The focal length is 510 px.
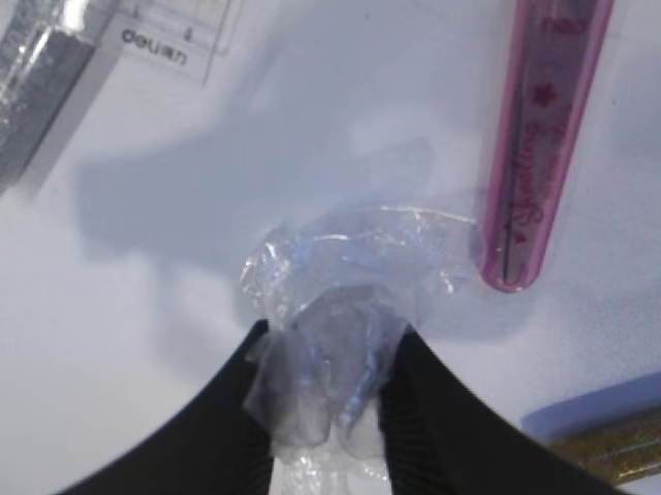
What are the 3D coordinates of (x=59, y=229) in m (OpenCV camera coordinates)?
(-0.068, 0.000, 0.127)

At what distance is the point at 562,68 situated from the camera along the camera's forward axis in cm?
10.5

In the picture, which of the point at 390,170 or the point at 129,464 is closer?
the point at 129,464

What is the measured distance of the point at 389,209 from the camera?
0.121 metres

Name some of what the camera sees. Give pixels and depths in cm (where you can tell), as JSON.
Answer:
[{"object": "gold glitter glue", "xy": [609, 454], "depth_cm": 13.1}, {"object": "crumpled clear plastic sheet", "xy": [351, 268]}]

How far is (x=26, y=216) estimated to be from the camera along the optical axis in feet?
0.413

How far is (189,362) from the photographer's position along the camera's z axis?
138 mm

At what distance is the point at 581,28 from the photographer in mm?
102

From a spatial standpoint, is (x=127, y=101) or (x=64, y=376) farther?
(x=64, y=376)

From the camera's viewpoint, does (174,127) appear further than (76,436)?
No

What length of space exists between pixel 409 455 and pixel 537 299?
5.8 cm

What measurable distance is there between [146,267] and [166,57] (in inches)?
2.04

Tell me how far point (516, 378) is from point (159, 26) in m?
0.122

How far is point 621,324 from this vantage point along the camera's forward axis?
0.129 meters

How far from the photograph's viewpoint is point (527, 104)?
107 millimetres

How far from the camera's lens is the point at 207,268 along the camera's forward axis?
0.128 meters

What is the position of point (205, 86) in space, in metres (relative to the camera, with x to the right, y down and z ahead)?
(-0.028, -0.032, 0.113)
